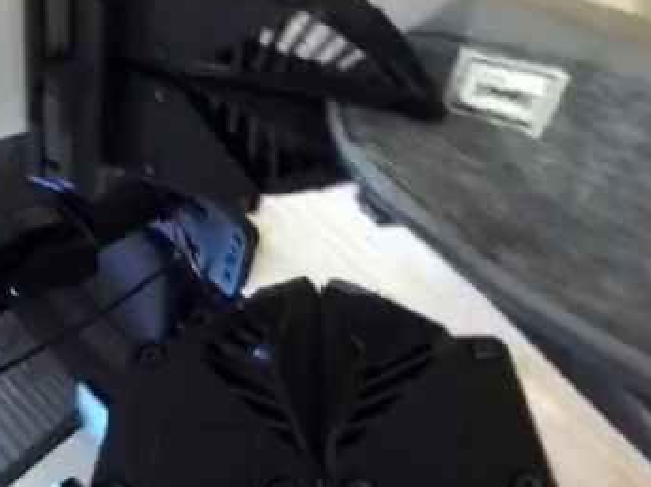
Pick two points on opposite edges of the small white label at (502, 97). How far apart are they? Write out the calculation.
Physical size ≈ 2.0 cm
Opposite edges: (495, 122), (515, 59)
Apparent size = sqrt((515 - 495)^2 + (122 - 59)^2) = 66 px
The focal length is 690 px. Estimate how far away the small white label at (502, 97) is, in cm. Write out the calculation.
Depth = focal length * physical size / apparent size = 690 * 2.0 / 66 = 20.9 cm
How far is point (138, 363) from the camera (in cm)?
14.9
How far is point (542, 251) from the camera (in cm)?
18.2
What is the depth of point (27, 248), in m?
0.379
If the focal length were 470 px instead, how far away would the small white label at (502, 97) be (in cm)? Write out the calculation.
Depth = focal length * physical size / apparent size = 470 * 2.0 / 66 = 14.2 cm
